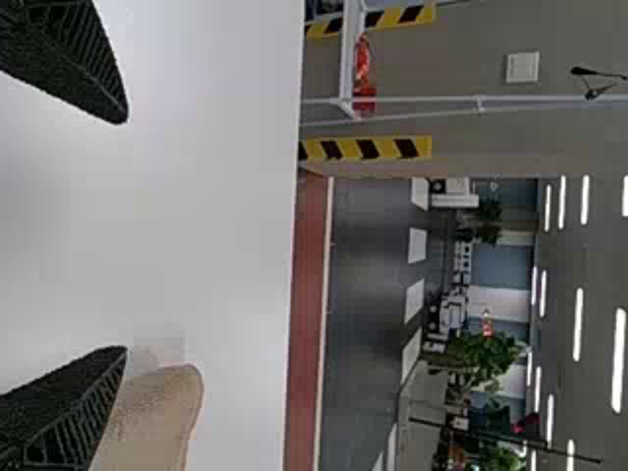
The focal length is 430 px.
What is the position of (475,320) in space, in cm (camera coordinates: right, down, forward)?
(500.9, 265.0, 1335.0)

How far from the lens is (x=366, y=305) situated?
4414 millimetres

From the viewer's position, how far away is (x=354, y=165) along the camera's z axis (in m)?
2.398

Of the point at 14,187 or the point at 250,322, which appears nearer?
the point at 14,187

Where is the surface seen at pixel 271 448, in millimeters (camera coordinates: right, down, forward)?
(-55, 274, 543)

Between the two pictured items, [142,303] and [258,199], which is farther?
[258,199]

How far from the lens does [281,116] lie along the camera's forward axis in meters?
0.524

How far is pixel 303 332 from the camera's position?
9.645ft

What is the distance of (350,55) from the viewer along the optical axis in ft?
5.975

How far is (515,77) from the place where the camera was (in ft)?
6.073

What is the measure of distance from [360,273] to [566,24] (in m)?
2.742

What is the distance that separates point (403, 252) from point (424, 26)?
4.339m

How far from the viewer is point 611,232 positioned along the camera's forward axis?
6022 mm

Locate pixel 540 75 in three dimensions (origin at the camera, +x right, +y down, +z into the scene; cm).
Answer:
(95.9, -67.9, 182.1)

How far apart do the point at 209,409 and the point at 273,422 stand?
0.155 m

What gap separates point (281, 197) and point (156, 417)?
307 millimetres

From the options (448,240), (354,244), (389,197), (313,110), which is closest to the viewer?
(313,110)

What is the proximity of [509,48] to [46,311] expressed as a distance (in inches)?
82.44

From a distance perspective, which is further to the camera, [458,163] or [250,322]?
[458,163]

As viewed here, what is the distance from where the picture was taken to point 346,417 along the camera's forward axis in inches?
156.92

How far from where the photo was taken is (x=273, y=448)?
1.794ft

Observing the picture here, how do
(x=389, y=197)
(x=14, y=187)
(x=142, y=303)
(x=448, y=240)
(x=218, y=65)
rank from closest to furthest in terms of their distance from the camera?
(x=14, y=187) → (x=142, y=303) → (x=218, y=65) → (x=389, y=197) → (x=448, y=240)

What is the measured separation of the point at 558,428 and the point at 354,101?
9590 mm
